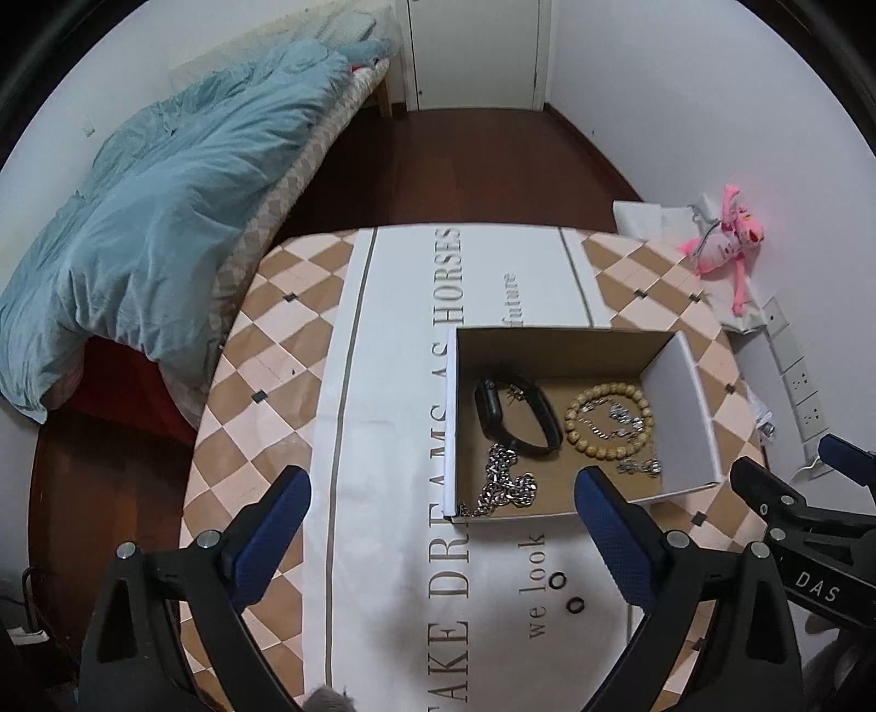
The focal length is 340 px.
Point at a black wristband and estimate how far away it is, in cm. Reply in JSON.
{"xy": [488, 404], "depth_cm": 23.4}
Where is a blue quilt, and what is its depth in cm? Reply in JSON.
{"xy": [229, 142], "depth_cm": 36.3}
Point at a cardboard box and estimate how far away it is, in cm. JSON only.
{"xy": [567, 362], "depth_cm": 25.1}
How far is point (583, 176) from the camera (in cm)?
126.3
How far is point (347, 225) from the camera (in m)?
1.11
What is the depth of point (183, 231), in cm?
27.8
